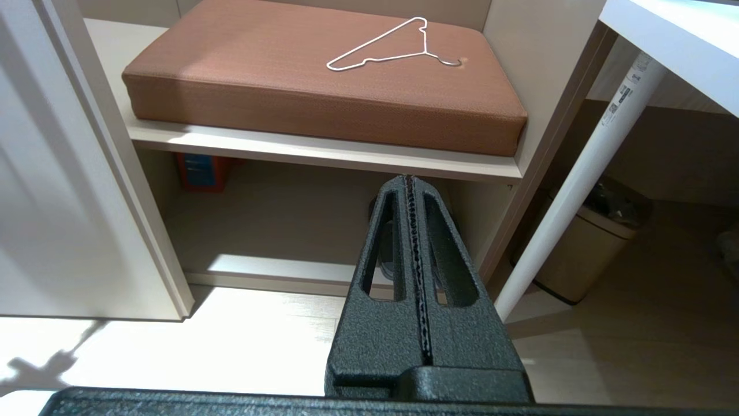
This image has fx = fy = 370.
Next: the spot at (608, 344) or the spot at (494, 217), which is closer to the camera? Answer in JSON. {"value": "spot at (494, 217)"}
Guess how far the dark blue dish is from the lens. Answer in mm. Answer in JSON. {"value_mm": null}
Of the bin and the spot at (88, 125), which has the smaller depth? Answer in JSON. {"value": "spot at (88, 125)"}
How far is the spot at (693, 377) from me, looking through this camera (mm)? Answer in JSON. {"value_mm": 848}
